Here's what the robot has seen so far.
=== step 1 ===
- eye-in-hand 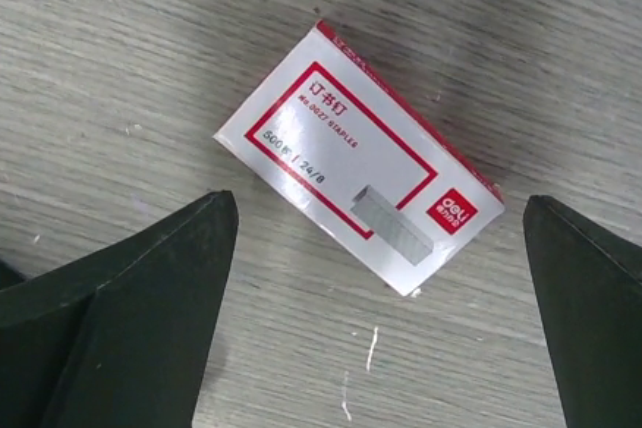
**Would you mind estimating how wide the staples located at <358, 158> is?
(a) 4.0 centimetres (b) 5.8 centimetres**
(a)

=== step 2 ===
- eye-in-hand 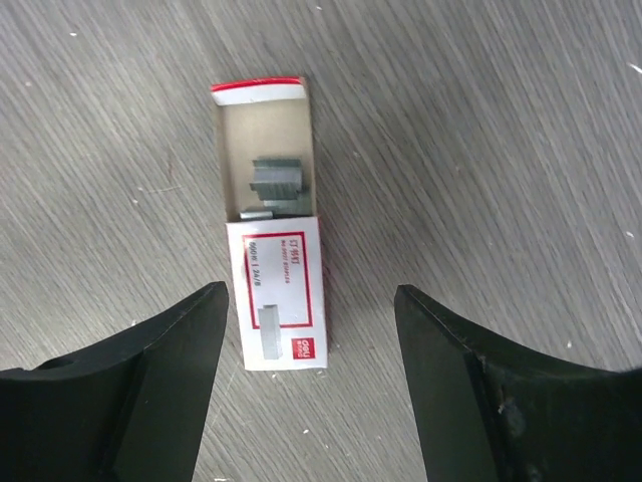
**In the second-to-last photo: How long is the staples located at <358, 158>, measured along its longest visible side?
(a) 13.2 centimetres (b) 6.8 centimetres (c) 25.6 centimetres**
(b)

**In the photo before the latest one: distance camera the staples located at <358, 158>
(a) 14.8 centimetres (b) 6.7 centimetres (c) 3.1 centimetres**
(a)

